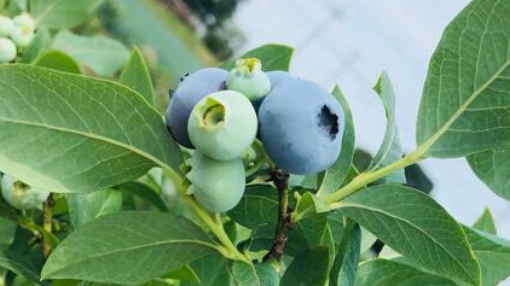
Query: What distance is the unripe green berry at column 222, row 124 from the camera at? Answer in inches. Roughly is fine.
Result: 7
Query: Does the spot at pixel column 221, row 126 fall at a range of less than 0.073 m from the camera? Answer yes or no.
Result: no
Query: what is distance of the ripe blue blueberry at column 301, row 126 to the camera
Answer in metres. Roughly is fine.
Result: 0.19
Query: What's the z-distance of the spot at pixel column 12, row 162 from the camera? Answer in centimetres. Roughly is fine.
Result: 19
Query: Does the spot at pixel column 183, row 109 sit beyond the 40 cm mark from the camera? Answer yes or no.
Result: no
